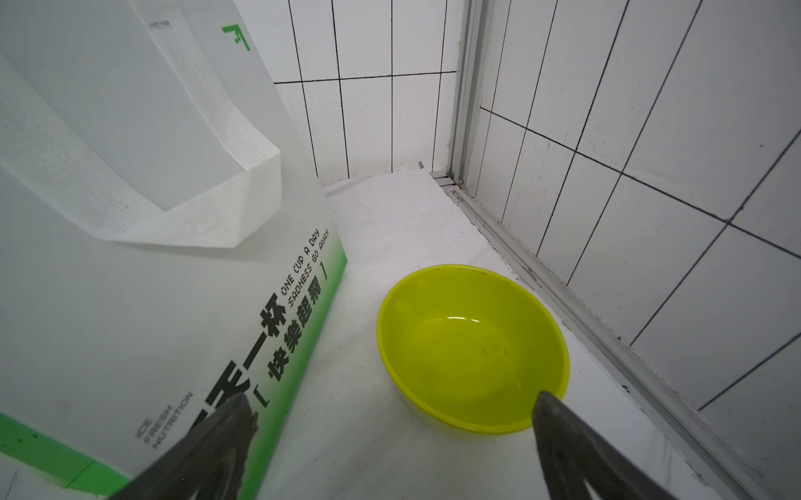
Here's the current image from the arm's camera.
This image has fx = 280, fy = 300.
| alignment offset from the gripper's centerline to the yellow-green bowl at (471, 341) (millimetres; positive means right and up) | +62, -68 |
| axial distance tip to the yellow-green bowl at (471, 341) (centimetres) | 10 |
